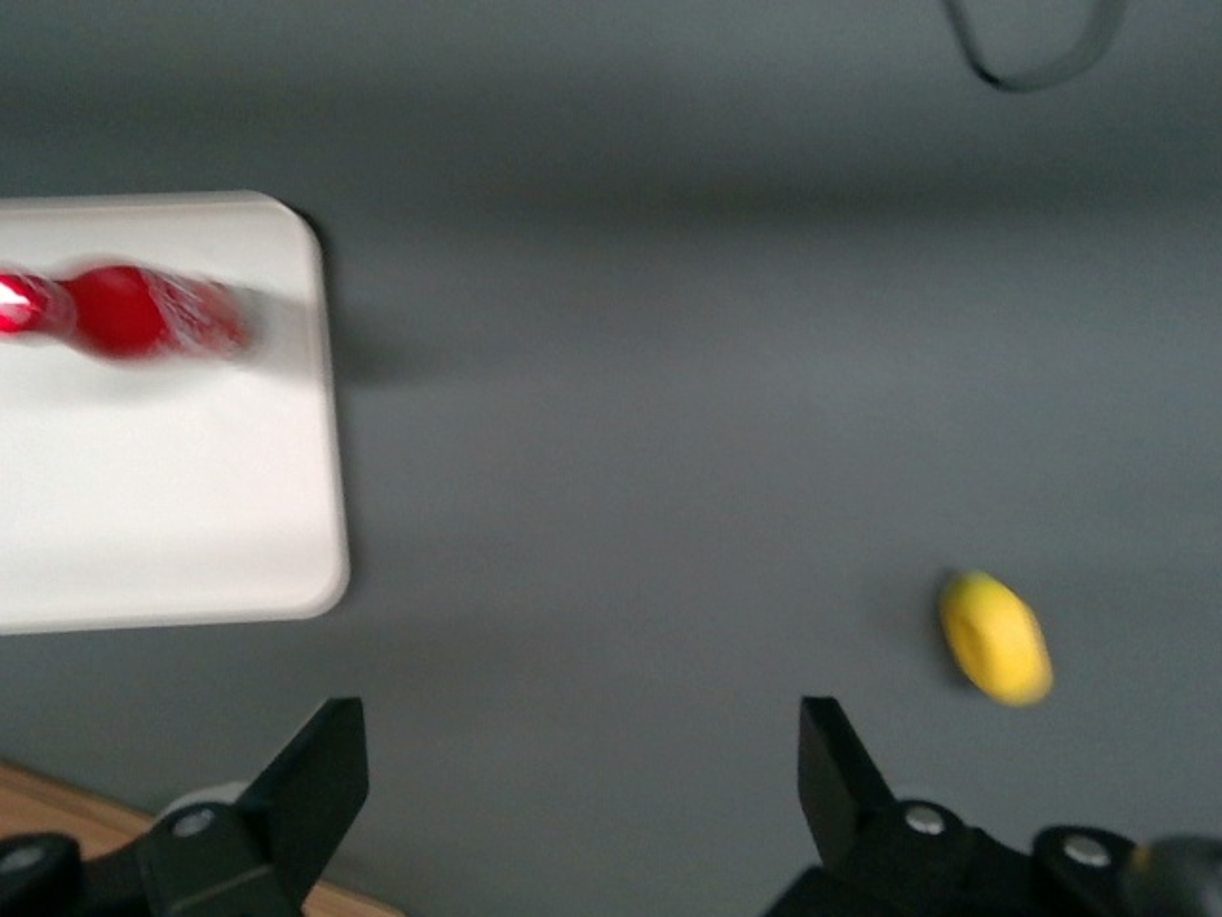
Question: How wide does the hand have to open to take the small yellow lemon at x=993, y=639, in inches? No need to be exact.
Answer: 2 inches

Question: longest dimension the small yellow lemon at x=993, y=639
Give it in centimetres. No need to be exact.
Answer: 9 centimetres

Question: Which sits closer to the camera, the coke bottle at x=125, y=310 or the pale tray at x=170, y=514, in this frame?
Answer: The coke bottle

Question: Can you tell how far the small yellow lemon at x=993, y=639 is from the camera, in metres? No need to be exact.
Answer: 0.46 metres

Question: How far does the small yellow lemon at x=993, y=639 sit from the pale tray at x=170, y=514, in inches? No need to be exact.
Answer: 21 inches

